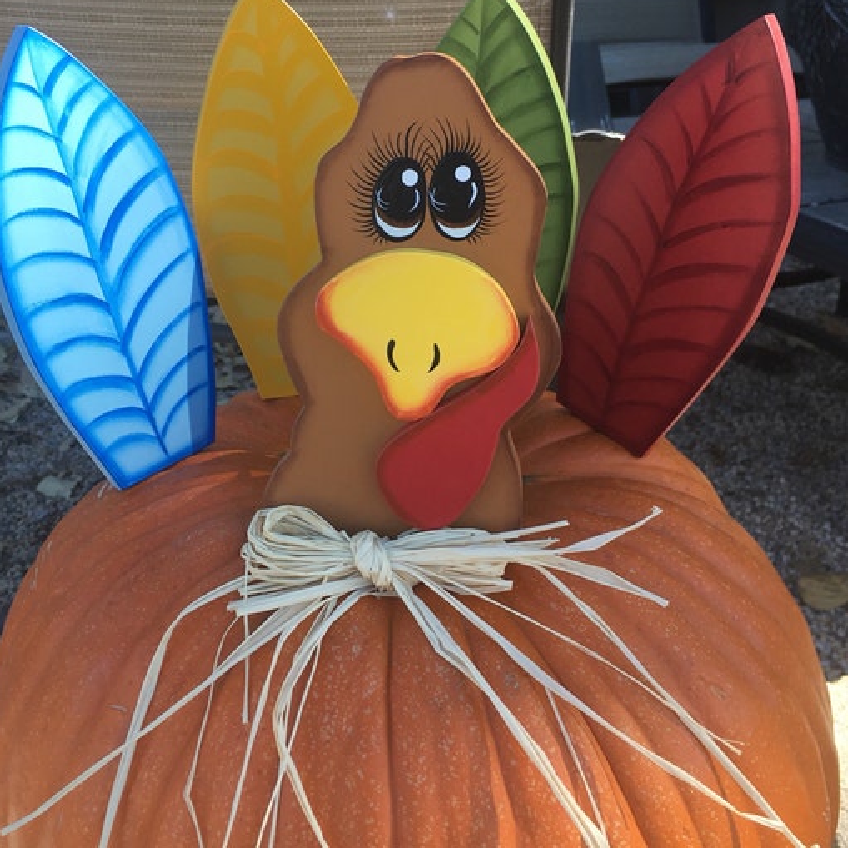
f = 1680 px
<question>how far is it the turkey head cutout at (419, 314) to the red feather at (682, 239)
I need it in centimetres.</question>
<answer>The straight-line distance between the turkey head cutout at (419, 314) and the red feather at (682, 239) is 15.0 cm.</answer>
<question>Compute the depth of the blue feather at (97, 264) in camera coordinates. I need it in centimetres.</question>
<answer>In camera coordinates, the blue feather at (97, 264) has a depth of 83.9 cm.</answer>
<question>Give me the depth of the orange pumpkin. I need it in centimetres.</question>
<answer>The camera sees the orange pumpkin at a depth of 78.2 cm.</answer>
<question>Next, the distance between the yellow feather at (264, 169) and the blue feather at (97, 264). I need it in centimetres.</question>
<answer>The 3D distance between the yellow feather at (264, 169) and the blue feather at (97, 264) comes to 10.4 cm.</answer>
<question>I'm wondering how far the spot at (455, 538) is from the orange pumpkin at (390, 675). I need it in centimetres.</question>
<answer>Between the orange pumpkin at (390, 675) and the spot at (455, 538), the distance is 7.1 cm.</answer>
